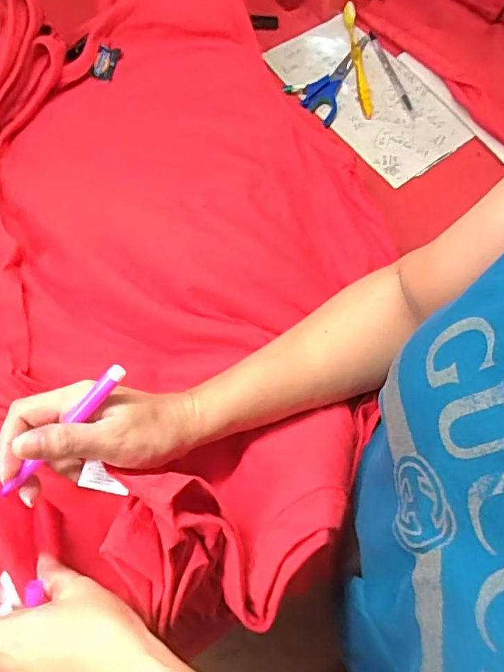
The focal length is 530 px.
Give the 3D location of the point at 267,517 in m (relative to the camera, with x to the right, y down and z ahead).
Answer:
(0.011, 0.118, 0.347)

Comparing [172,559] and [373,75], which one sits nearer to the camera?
[172,559]

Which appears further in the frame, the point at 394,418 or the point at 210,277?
the point at 210,277

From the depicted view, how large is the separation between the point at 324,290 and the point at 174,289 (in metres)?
0.139

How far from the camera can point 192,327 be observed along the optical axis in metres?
0.472

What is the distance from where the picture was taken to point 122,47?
0.582 metres

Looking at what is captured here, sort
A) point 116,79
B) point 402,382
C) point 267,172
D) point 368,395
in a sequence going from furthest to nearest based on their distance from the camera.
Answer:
point 116,79 > point 267,172 > point 368,395 > point 402,382

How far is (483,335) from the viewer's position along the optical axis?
0.812 ft

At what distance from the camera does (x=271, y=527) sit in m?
0.341

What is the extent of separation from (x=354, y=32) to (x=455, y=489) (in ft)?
2.158

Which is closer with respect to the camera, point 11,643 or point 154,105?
point 11,643

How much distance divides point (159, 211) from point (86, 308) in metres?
0.117

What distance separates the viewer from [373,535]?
32.0cm

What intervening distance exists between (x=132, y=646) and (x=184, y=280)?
28.1 cm

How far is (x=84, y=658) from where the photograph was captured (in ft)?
1.034

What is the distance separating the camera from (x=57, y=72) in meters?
0.566

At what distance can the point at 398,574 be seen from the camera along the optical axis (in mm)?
283

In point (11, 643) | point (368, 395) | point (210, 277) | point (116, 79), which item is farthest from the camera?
point (116, 79)

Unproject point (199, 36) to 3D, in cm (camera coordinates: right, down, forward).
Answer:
(-5.7, -33.0, 57.9)

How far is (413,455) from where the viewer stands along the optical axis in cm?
27.2

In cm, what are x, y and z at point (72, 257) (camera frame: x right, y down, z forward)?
(-16.4, -7.2, 49.3)

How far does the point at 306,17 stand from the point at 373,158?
253mm

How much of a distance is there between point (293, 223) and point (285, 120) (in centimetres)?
12.5
